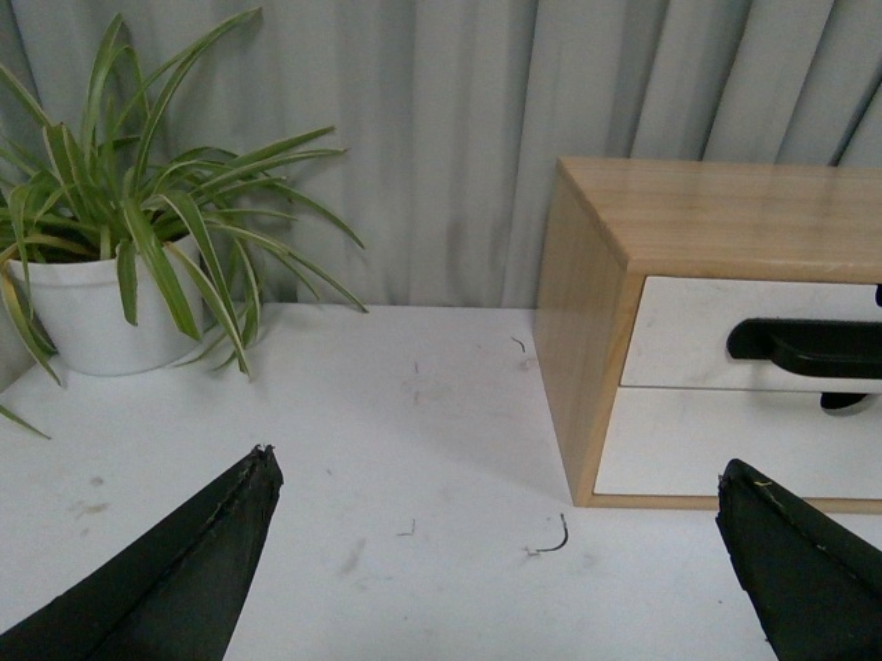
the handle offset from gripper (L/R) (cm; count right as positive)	21.4
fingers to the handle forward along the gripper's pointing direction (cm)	20.2
